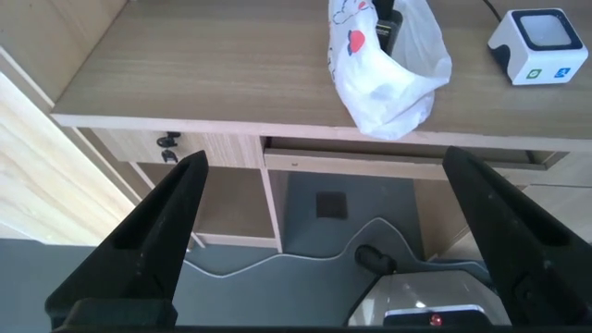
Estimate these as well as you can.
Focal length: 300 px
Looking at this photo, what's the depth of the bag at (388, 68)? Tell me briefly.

I'd say 13.3 inches.

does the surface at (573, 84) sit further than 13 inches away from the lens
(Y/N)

Y

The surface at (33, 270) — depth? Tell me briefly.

Close to 40.0 inches.

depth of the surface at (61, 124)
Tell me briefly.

Looks like 18.6 inches.

